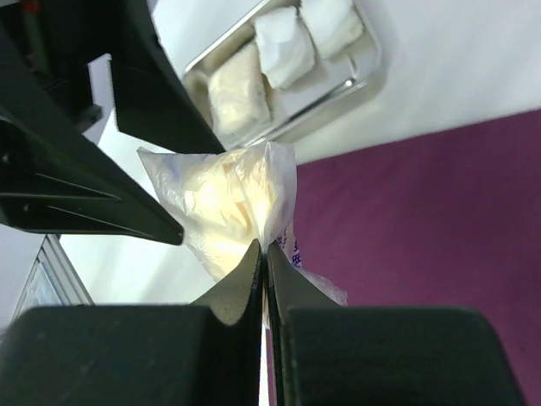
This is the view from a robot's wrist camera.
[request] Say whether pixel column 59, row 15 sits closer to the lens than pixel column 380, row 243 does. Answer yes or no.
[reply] yes
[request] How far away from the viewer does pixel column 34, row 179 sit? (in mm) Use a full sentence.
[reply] The scene depth at pixel column 34, row 179 is 148 millimeters.
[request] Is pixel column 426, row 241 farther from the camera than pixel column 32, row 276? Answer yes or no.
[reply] no
